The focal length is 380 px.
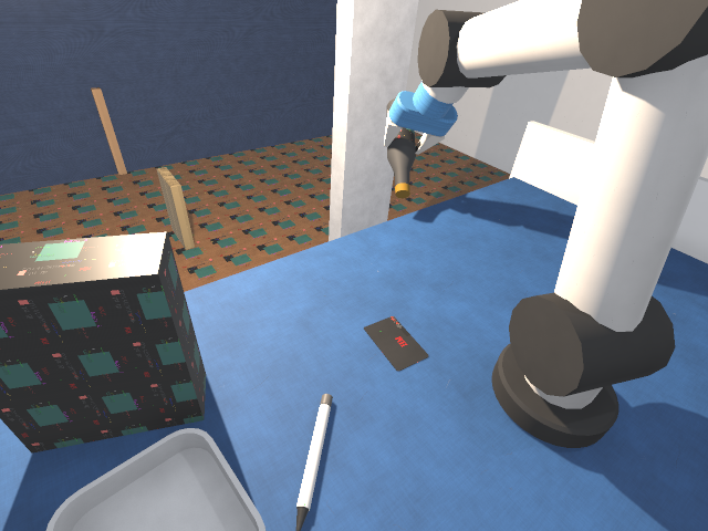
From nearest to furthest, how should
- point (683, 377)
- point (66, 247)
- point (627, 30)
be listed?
point (627, 30)
point (66, 247)
point (683, 377)

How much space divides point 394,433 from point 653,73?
400mm

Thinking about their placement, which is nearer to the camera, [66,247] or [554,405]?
[66,247]

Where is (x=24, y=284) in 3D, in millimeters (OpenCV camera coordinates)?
(-239, 14, 277)

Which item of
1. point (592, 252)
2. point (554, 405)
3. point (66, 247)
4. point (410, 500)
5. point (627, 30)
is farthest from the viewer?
point (554, 405)

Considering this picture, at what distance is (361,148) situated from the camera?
1436 mm

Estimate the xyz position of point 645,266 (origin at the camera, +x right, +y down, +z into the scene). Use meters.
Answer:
(0.254, 0.000, 0.332)

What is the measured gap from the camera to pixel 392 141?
0.784m

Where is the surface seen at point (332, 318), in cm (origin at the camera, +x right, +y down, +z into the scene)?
(-3.2, 7.7, 56.2)

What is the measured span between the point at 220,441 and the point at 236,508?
71 millimetres

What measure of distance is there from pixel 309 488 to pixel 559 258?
1.999 ft

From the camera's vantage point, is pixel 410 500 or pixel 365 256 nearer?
pixel 410 500

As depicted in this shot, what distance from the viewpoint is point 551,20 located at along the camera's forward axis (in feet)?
1.211

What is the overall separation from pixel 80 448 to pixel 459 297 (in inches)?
20.62

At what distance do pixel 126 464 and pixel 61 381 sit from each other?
0.096m

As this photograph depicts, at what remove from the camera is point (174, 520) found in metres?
0.345

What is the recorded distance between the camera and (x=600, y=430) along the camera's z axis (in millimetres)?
412

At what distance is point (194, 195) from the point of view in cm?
270.7

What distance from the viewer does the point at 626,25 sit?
0.277 meters

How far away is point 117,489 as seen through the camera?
0.358 metres

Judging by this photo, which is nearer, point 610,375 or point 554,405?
point 610,375

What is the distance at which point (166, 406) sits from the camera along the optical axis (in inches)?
15.47

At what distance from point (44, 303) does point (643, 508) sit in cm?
57.3
